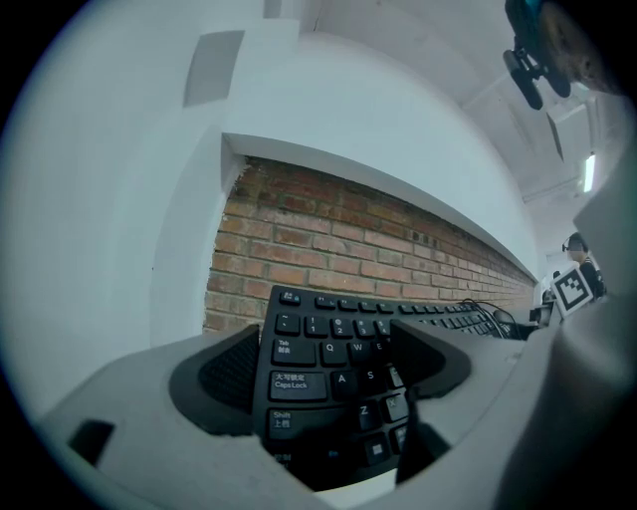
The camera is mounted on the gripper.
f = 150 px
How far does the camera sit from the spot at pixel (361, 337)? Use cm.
10 cm.
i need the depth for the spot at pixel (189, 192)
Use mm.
258 mm.
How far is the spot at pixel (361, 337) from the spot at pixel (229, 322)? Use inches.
17 in.
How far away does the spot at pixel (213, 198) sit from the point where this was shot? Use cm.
35 cm.
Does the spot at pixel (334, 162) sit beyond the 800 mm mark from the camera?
No.
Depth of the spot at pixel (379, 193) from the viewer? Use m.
0.55 m.
